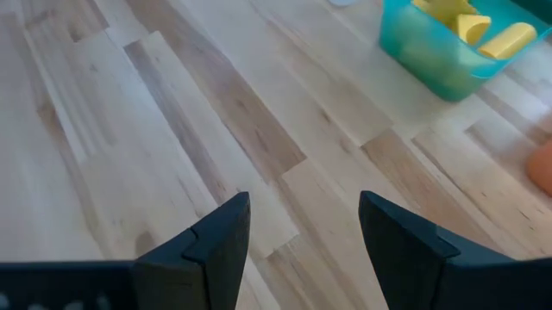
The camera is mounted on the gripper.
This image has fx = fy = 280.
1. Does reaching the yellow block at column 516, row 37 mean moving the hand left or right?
right
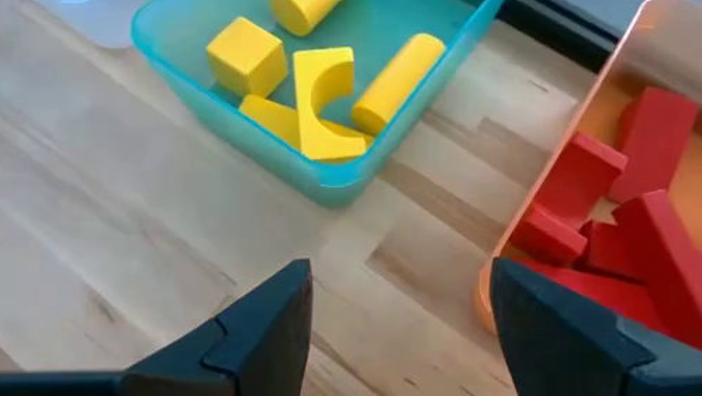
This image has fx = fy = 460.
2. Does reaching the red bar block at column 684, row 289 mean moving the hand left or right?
right
